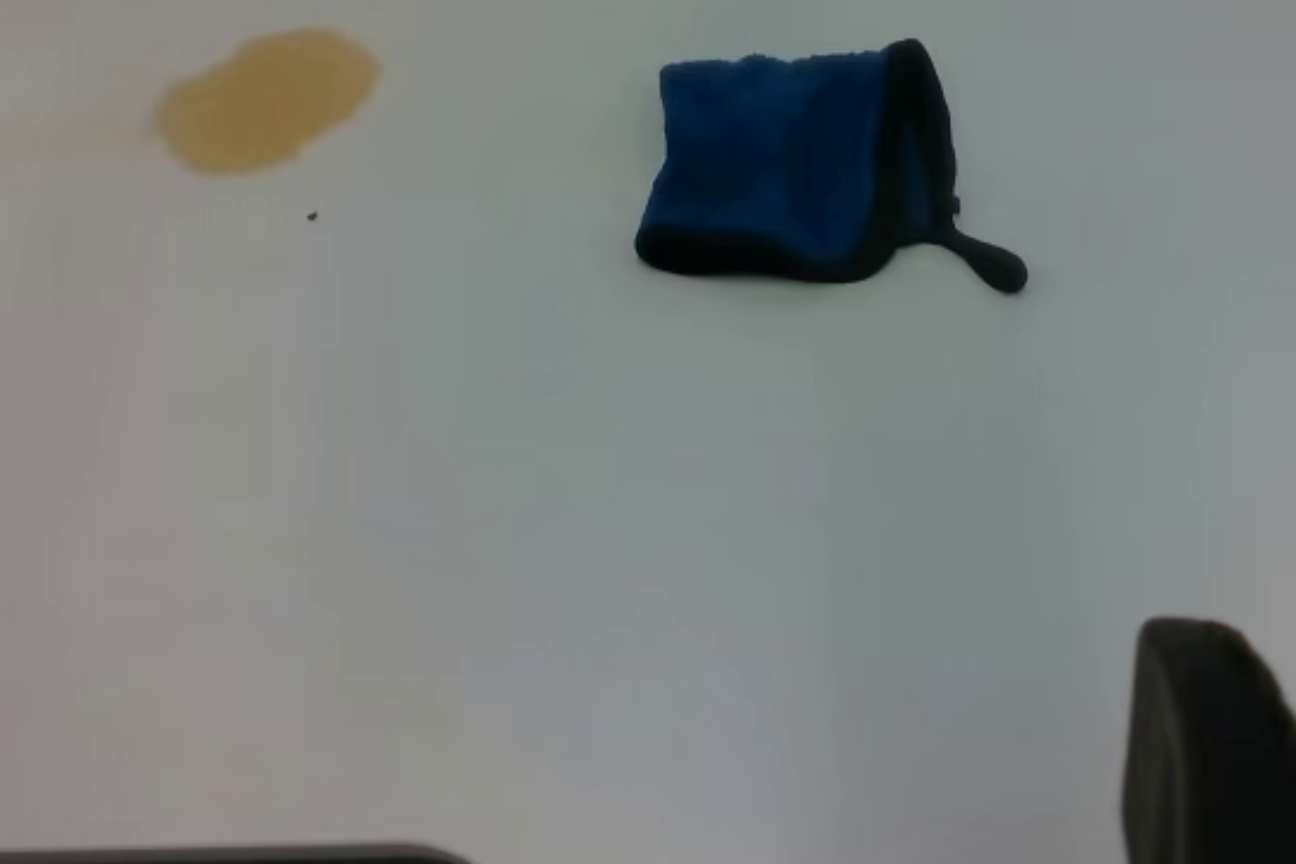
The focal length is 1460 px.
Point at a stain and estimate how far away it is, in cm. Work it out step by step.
Position in the image: (236, 118)
Endpoints: (175, 156), (361, 46)
Size in pixels = √((361 - 175)² + (156 - 46)²) = 216 px
Physical size ≈ 9.0 cm
Depth = focal length · physical size / size in pixels = 1460 · 9.0 / 216 = 60.8 cm
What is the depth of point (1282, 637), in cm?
48.1
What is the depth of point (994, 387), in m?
0.536
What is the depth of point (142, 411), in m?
0.538
